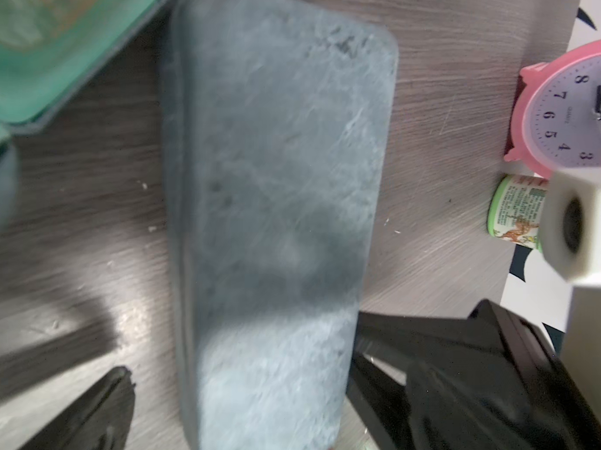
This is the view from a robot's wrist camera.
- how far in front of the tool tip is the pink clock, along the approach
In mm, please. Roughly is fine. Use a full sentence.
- In the gripper's forward direction, the gap from the tips to the pink clock measures 179 millimetres.
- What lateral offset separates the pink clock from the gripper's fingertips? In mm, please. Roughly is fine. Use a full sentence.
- Measured sideways from the fingers, the position of the pink clock is 261 millimetres right.
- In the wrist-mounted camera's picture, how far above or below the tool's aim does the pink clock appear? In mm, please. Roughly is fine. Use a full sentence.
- The vertical component of the pink clock's offset from the gripper axis, in the wrist image, is 62 millimetres up.
